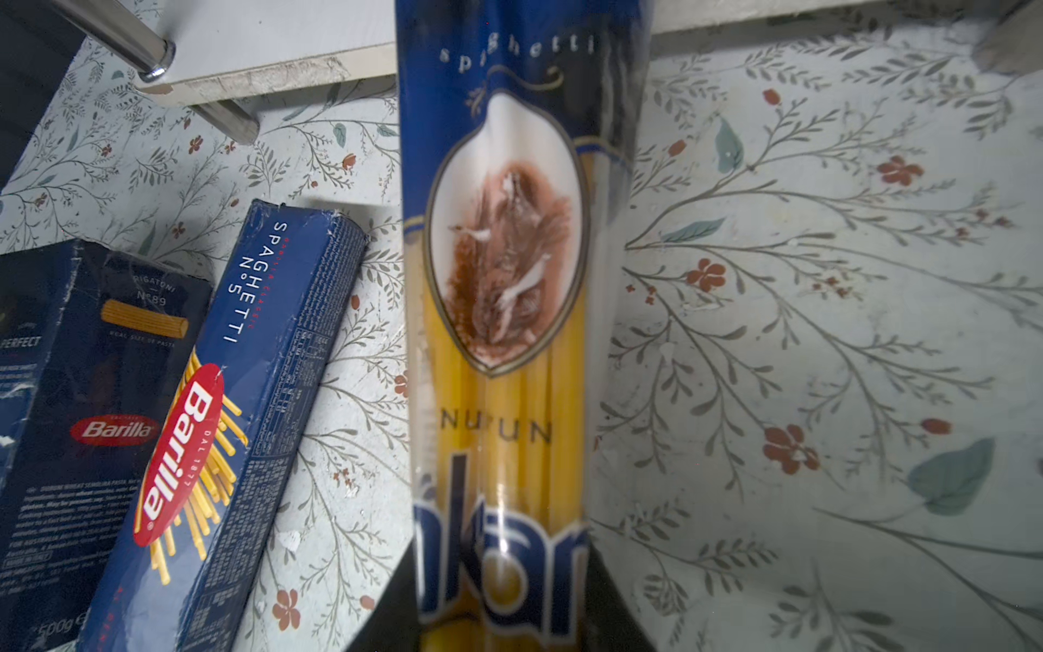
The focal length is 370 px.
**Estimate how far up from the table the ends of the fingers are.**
8 cm.

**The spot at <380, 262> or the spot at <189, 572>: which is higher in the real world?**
The spot at <189, 572>.

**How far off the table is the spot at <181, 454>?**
4 cm.

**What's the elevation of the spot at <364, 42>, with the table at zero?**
6 cm.

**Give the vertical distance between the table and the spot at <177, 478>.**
4 cm.

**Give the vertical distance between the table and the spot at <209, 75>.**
6 cm.

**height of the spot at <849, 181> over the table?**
0 cm.

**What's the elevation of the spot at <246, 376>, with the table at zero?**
4 cm.

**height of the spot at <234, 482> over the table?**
3 cm.

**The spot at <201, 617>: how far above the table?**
3 cm.

